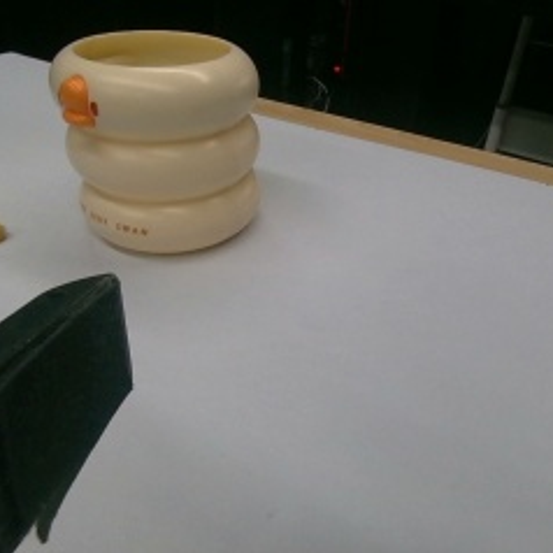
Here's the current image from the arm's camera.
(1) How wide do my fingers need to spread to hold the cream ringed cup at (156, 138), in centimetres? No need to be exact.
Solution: 10 cm.
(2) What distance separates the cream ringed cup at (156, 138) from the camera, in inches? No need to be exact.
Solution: 9 in.
